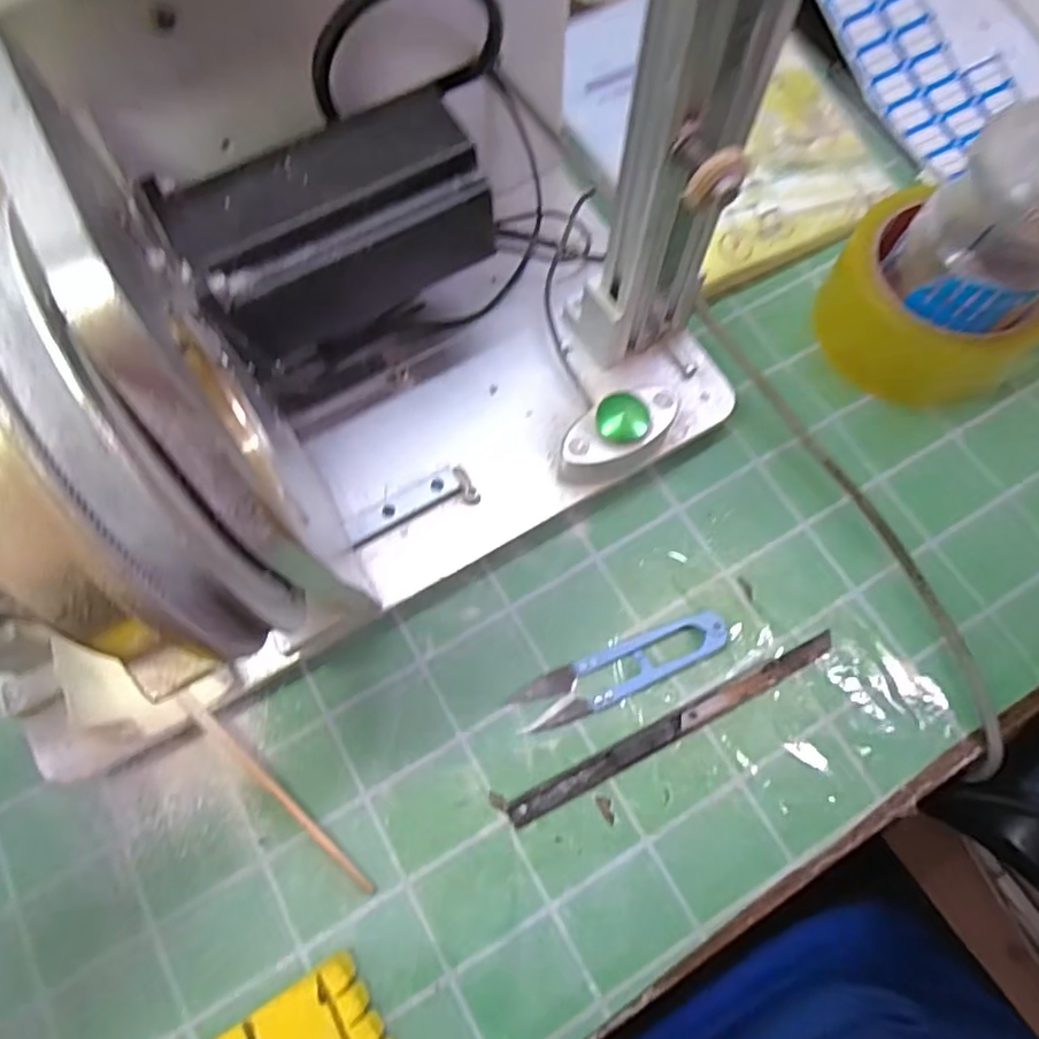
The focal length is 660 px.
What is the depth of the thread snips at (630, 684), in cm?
29.8
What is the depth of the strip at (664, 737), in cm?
29.1
